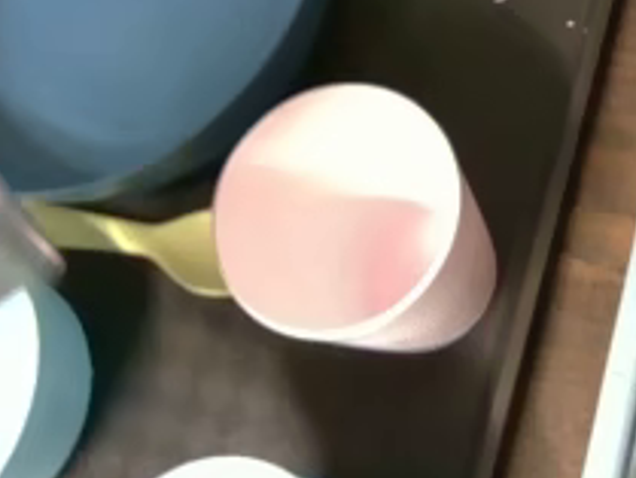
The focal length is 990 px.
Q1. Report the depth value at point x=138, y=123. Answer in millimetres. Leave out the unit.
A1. 436

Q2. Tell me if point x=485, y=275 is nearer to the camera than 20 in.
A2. Yes.

